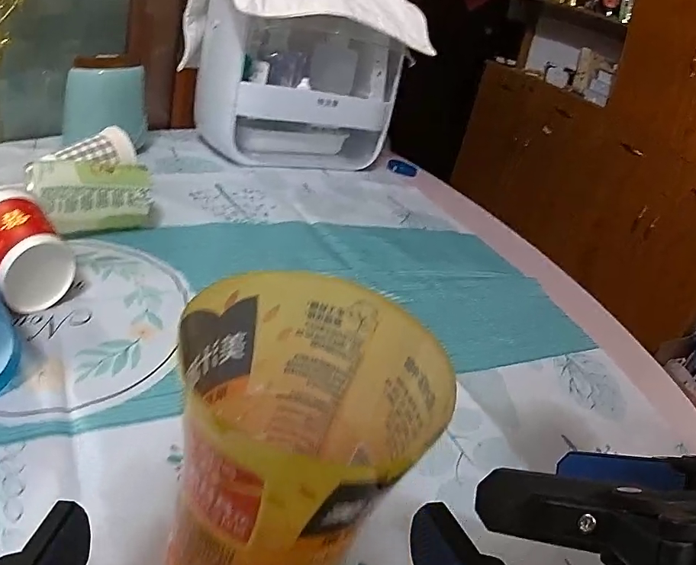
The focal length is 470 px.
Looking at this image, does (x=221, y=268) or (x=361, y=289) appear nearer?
(x=361, y=289)

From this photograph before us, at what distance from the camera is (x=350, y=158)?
69.4 centimetres

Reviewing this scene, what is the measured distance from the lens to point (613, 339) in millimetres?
488

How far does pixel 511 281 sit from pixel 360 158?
30.8cm

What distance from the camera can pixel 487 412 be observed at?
0.988 feet

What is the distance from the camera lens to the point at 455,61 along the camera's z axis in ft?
7.570

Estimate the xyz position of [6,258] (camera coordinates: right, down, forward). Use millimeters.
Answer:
(-197, -25, 225)

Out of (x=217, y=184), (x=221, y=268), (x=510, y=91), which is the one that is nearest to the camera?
(x=221, y=268)

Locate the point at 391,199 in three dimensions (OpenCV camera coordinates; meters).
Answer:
(0.060, -0.113, 0.631)

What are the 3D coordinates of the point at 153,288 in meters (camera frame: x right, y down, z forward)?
(-0.136, 0.001, 0.313)

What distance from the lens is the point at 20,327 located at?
0.786 ft

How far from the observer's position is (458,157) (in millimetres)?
2352

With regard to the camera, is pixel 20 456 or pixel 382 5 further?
pixel 382 5

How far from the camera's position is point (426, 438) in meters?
0.094

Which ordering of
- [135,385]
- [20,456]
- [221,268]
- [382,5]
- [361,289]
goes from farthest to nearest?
[382,5] > [221,268] > [135,385] > [20,456] > [361,289]

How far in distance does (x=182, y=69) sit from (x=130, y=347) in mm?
509

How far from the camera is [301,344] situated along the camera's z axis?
13.5cm

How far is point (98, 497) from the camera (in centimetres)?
16.7

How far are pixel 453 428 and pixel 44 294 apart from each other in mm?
275

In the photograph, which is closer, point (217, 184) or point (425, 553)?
point (425, 553)

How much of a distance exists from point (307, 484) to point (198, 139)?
684 millimetres

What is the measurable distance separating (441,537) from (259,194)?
47.1cm

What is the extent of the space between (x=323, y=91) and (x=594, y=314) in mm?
449
